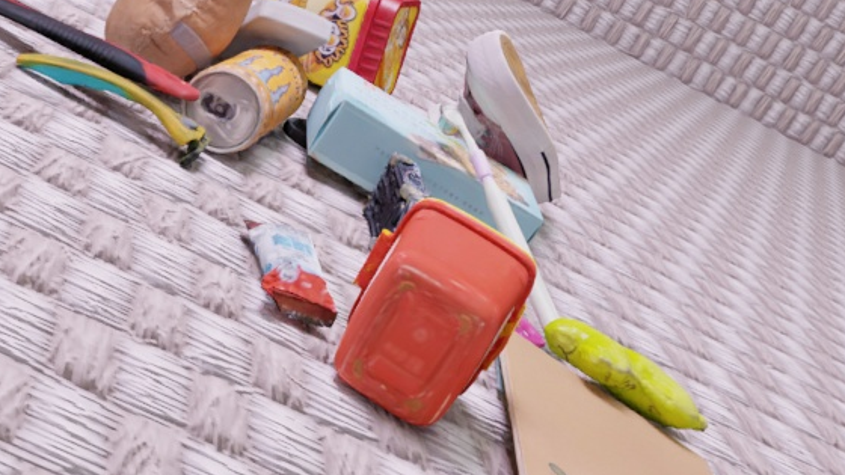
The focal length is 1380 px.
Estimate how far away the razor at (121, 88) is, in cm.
86.5
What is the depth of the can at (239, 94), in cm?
95.7
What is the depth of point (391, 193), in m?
0.89
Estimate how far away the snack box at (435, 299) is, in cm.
68.0
